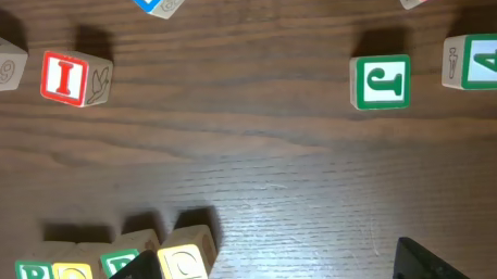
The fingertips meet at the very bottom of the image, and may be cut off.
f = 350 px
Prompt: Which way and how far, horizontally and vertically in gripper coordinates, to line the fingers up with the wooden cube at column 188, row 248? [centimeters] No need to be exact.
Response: 5cm left and 9cm down

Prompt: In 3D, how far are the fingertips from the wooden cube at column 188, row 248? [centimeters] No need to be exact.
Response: 16cm

